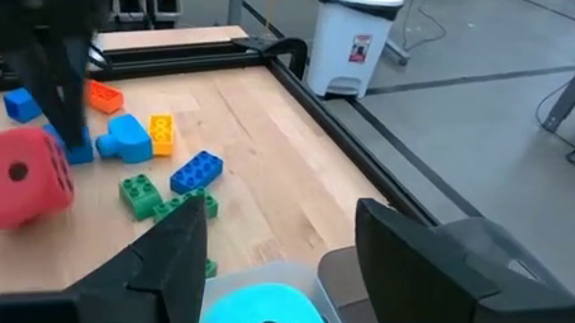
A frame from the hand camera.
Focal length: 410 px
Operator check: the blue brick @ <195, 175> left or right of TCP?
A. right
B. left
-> B
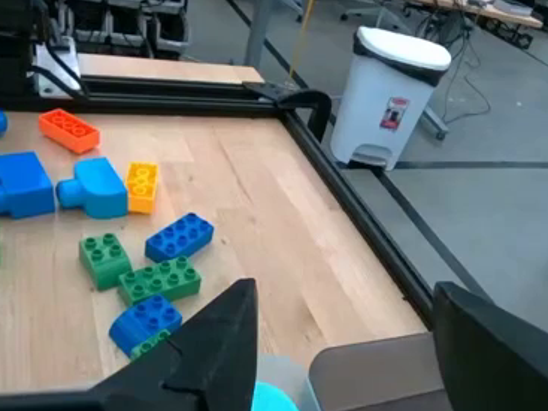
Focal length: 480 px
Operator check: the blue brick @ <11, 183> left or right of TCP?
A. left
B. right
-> A
